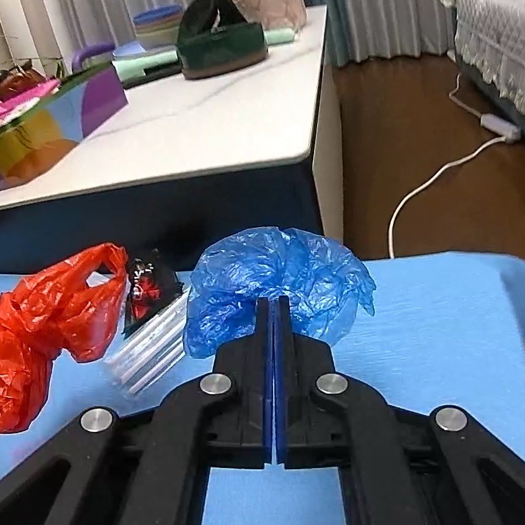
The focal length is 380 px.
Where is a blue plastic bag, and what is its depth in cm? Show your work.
Position in the image: (259, 262)
Edges: (189, 296), (371, 278)
Apparent size = sqrt((371 - 189)^2 + (296 - 278)^2) = 183 px
True size: about 7.4 cm
Depth = focal length * true size / apparent size = 380 * 7.4 / 183 = 15.4 cm
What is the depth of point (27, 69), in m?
0.466
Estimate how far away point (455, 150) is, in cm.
100.0
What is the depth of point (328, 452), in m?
0.067
